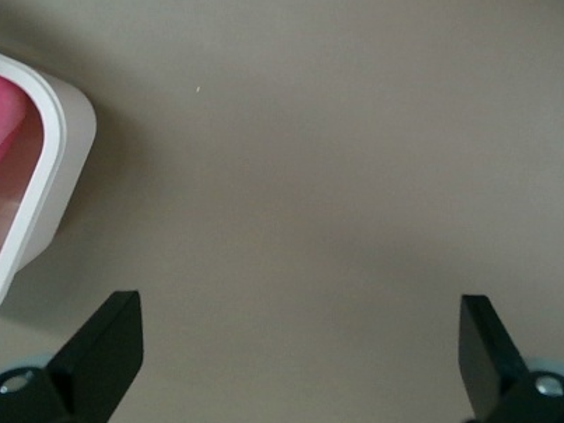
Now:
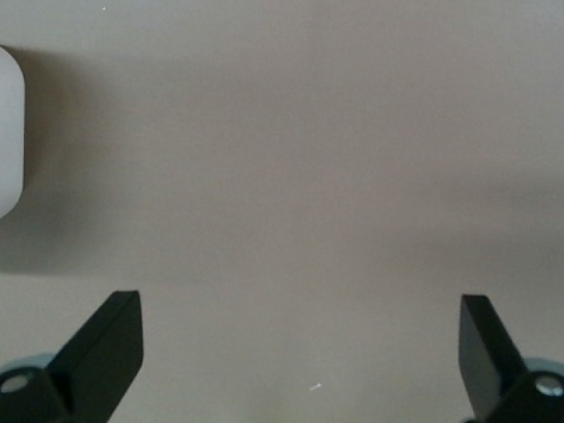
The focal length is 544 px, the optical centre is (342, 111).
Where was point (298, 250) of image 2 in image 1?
[307, 382]
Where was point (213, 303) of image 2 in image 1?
[202, 412]
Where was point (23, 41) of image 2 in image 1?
[107, 94]
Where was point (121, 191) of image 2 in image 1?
[150, 270]
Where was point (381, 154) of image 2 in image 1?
[419, 311]
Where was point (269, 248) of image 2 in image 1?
[278, 372]
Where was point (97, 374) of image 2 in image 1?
on the gripper
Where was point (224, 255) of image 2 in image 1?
[231, 366]
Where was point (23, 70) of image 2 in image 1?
[96, 122]
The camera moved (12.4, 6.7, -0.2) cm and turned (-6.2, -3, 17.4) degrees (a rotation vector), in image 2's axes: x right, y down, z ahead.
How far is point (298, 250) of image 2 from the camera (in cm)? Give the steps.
In image 1: (307, 382)
Lens distortion: small
Corrected for the turn = (307, 382) rotated by (6.2, 3, -17.4) degrees = (406, 307)
Parallax in x = 406 - 298 = 108 px
Pixels from centre = 406 - 342 = 64 px
Depth = (focal length × move right - pixels from centre × move ahead) / parallax = (544 × 12.4 - 64 × (-0.2)) / 108 = (6745.6 - (-12.8)) / 108 = 6758.4 / 108 = 62.6 cm
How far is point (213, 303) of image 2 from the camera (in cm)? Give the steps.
In image 1: (202, 412)
Lens distortion: small
Corrected for the turn = (202, 412) rotated by (6.2, 3, -17.4) degrees = (320, 360)
Parallax in x = 320 - 213 = 107 px
Pixels from centre = 320 - 342 = -22 px
Depth = (focal length × move right - pixels from centre × move ahead) / parallax = (544 × 12.4 - (-22) × (-0.2)) / 107 = (6745.6 - 4.4) / 107 = 6741.2 / 107 = 63.0 cm
